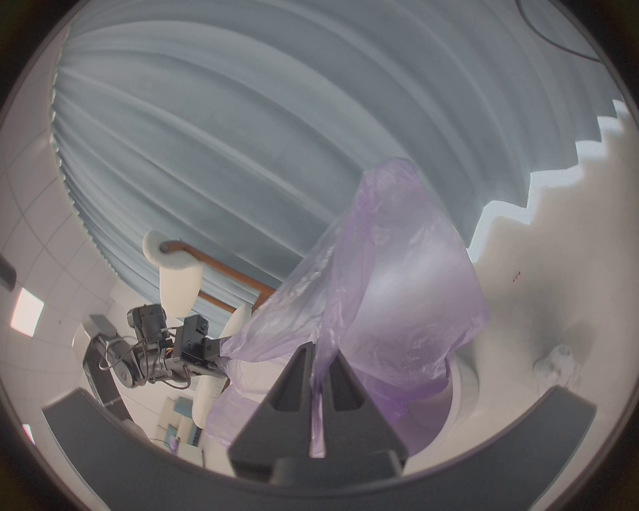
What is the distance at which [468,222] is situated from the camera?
0.375 m

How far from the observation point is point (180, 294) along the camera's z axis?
1.873ft

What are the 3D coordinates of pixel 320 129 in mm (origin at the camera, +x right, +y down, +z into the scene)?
(6, -297, 348)

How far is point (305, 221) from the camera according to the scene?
534mm

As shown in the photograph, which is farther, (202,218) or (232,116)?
(202,218)

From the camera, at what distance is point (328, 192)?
40.5cm

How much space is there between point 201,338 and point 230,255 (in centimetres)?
44.5

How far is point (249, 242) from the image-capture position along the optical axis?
2.035 ft

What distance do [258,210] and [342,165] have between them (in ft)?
0.901

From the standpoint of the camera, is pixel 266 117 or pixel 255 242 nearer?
pixel 266 117

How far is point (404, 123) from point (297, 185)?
26.9 centimetres

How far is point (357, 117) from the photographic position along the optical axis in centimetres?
26.8

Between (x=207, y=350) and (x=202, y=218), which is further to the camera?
(x=202, y=218)

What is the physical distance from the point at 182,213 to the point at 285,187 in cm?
47.0

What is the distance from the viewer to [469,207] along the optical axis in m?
0.365

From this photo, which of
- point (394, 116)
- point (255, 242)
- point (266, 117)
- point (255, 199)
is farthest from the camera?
point (255, 242)

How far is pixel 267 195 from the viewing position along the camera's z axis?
490 millimetres

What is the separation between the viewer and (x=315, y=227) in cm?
54.4

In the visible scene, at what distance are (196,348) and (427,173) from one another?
54.8 centimetres

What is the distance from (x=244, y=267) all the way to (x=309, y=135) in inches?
20.61

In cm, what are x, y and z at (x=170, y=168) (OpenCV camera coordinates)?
(-46.5, -27.5, 39.7)

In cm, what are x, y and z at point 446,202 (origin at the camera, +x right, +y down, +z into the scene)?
(30.4, -12.9, 34.3)

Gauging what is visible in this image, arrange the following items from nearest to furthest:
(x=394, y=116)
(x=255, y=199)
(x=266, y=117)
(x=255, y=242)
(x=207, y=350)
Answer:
(x=207, y=350) → (x=394, y=116) → (x=266, y=117) → (x=255, y=199) → (x=255, y=242)
